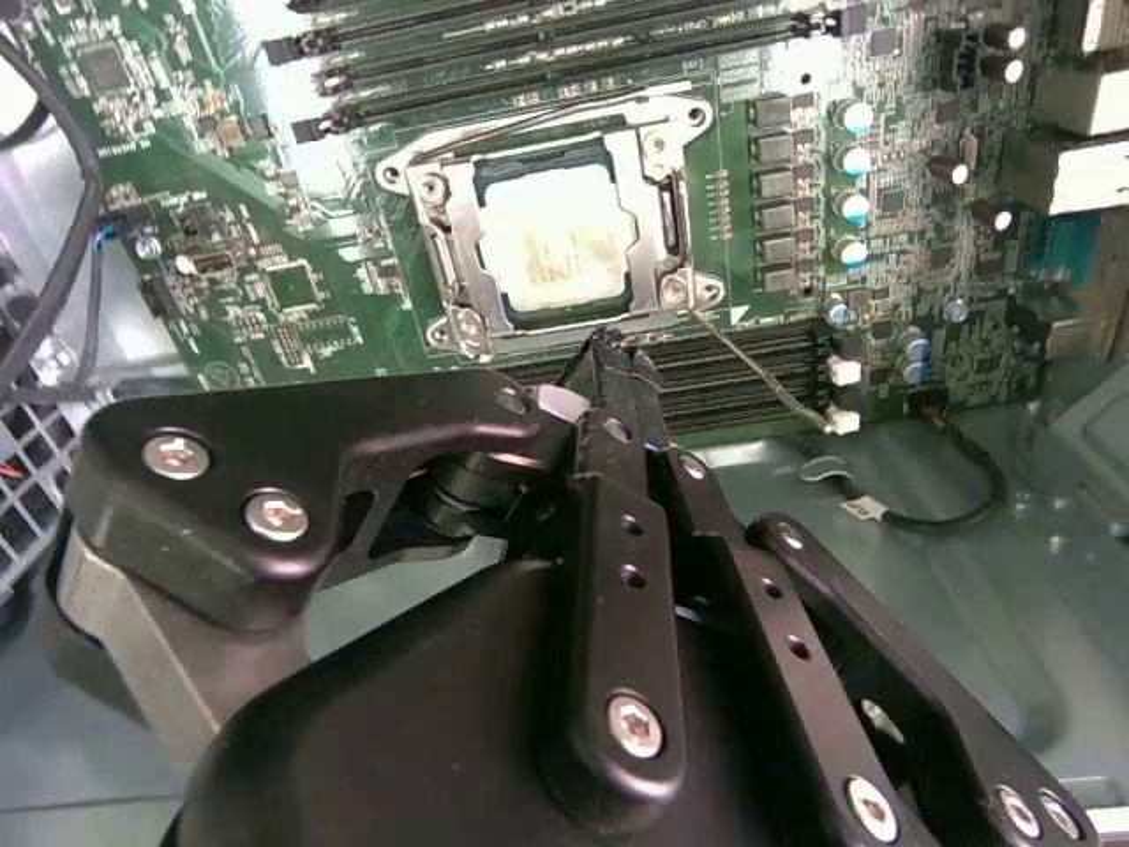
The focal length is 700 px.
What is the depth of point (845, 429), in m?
0.240
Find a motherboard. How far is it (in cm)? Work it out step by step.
Position in the image: (362, 186)
Edge pixels: (110, 219), (1039, 219)
Apparent size = 1039 - 110 = 929 px
Actual size ≈ 29.7 cm
Depth = focal length × actual size / apparent size = 700 × 29.7 / 929 = 22.4 cm
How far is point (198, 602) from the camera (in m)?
0.066
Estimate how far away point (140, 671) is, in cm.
6.7
